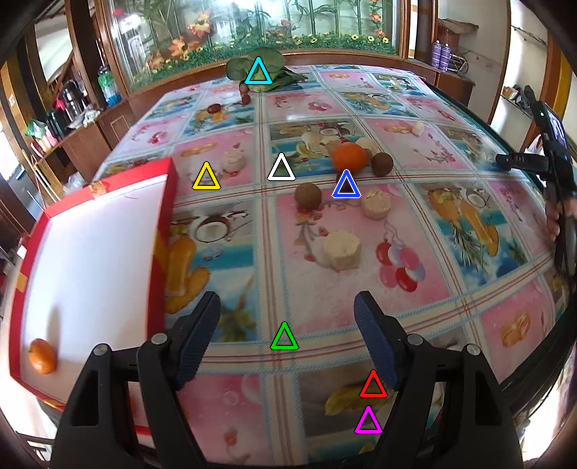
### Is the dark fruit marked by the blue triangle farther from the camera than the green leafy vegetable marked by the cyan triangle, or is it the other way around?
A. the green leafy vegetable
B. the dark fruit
A

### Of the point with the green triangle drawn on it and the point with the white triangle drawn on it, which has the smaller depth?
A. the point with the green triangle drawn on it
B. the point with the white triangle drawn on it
A

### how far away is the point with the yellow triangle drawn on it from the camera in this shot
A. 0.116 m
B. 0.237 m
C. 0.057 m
B

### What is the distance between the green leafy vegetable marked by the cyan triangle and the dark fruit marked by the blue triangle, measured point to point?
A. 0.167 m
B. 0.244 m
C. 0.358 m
C

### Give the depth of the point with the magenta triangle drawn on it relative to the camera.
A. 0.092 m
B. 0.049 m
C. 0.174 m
A

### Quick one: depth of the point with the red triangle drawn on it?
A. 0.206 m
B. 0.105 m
B

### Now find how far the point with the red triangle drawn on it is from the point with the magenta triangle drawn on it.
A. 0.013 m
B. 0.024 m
B

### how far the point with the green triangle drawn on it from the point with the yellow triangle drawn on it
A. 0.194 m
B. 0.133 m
A

